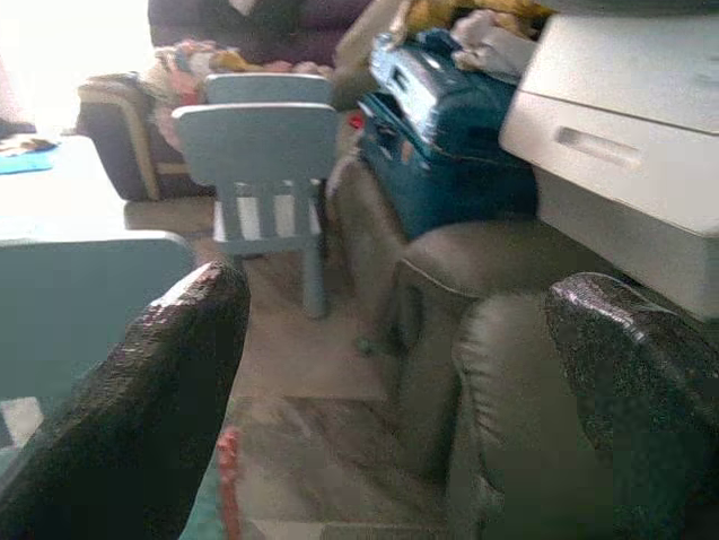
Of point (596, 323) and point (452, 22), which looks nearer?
point (596, 323)

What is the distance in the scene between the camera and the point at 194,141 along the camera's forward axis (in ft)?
3.40

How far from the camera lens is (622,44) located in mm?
525

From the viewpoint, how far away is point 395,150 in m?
0.97

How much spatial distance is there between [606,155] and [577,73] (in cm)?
13.1

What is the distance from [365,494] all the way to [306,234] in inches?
26.42

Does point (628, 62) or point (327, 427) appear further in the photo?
point (327, 427)

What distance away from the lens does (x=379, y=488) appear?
0.96 metres

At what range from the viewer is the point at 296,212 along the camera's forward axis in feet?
4.05

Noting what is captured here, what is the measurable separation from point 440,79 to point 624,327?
2.753 ft

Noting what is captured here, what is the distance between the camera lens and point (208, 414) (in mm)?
80

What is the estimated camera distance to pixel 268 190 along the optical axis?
1.17m

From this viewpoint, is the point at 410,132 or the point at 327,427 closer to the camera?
the point at 410,132

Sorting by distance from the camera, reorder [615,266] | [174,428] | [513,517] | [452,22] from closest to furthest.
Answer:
[174,428]
[513,517]
[615,266]
[452,22]

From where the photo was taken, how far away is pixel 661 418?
0.217 feet

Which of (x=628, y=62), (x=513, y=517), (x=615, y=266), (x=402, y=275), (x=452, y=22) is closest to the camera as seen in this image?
(x=513, y=517)

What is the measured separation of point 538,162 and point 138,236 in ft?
1.76

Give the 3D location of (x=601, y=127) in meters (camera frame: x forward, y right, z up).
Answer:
(0.544, 0.290, 0.171)

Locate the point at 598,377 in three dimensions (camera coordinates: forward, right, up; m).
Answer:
(0.081, 0.042, -0.019)

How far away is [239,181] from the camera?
1134 mm

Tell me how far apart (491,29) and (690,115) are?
477 mm

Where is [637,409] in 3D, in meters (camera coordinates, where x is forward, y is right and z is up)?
(0.071, 0.043, -0.022)

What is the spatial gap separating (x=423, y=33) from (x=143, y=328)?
1.08 metres
